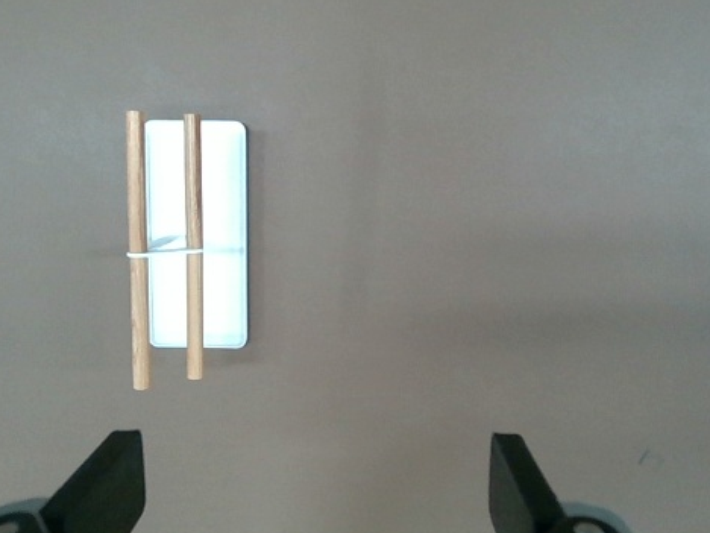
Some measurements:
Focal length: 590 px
Q1. Let me know the depth of the point at x=660, y=327. I need it in m. A rough figure will do.
A1. 0.65m, roughly.

Q2. How far does the point at x=493, y=9 lie from the point of view of this shot (m)? A rough figure will do.
A2. Looks like 0.60m.

Q3. From the camera, how far is the point at x=2, y=433 (m)? A rough figure will do.
A3. Roughly 0.65m from the viewpoint.

Q4. depth of the point at x=692, y=255
I need it in m. A rough figure will do.
A4. Its depth is about 0.63m.

